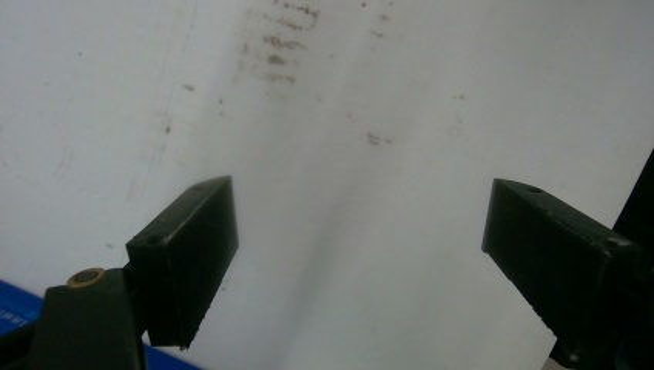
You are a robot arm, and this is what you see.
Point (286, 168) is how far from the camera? 0.221 m.
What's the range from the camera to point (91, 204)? 0.234 m.
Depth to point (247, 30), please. 0.214 m.
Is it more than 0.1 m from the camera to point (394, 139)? Yes.
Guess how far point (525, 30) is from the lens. 0.202 m.
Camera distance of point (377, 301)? 0.227 m.
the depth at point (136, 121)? 0.226 m.
